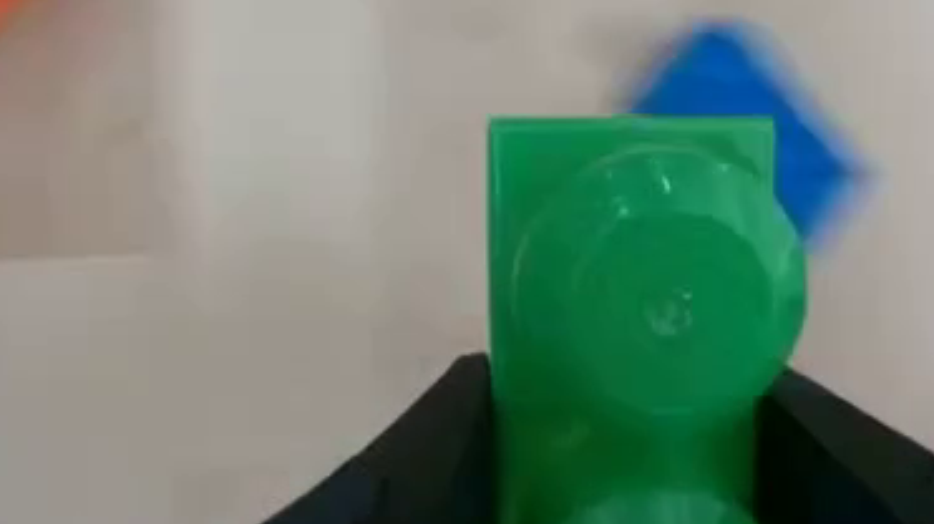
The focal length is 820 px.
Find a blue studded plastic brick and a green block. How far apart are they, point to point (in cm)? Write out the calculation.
Blue studded plastic brick: pixel (713, 79), depth ≈ 22.0 cm
Green block: pixel (645, 245), depth ≈ 7.4 cm
Gap in the image plane ≈ 5.9 cm
Depth gap = 22.0 − 7.4 = 14.6 cm
Distance = √(gap in the image plane² + depth gap²) = √(5.9² + 14.6²) = 15.7 cm
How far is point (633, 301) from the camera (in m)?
0.074
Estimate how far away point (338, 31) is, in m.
0.203
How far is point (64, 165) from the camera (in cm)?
18.0
